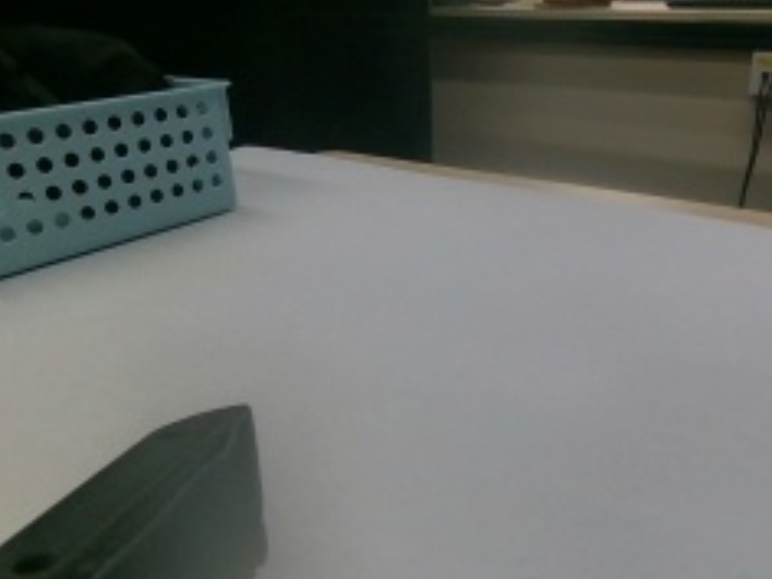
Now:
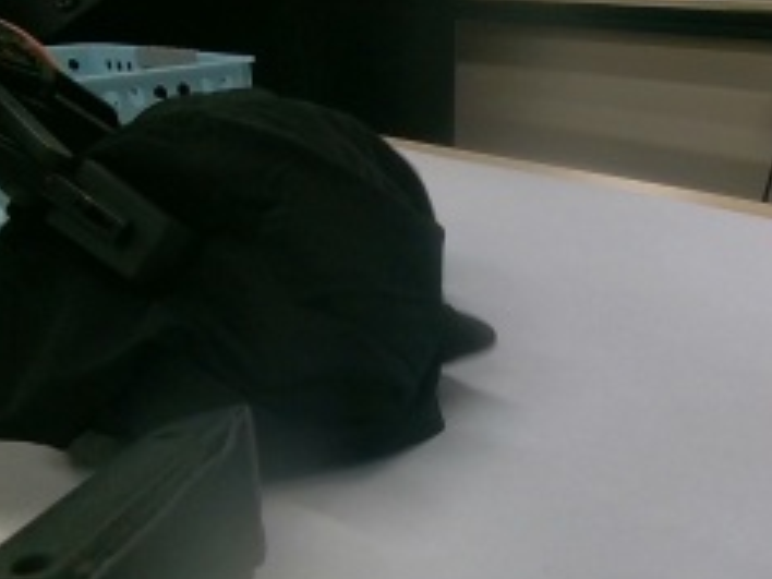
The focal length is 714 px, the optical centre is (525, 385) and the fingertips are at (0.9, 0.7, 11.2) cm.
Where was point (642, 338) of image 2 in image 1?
[623, 342]
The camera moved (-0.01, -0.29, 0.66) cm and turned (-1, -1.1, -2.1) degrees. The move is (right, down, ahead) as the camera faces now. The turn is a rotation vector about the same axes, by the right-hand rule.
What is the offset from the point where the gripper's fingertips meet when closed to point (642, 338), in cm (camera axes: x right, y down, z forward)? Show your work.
Same point in image 1: (623, 342)
Lens distortion: small
Without the rotation = (623, 342) rotated by (1, 1.1, 2.1) degrees = (639, 333)
Parallax in y = 333 − 338 = -5 px, too small to triangulate
Depth by eye ≈ 30.3 cm
Right of the camera = (x − centre x) × depth / focal length = (642 − 525) × 30.3 / 714 = 5.0 cm
Down from the camera = (y − centre y) × depth / focal length = (338 − 385) × 30.3 / 714 = -2.0 cm
Offset = (right, down, depth) − fingertips = (5.0, -2.0, 30.3) − (0.9, 0.7, 11.2) = (4.1, -2.7, 19.1) cm
Between the fingers? no
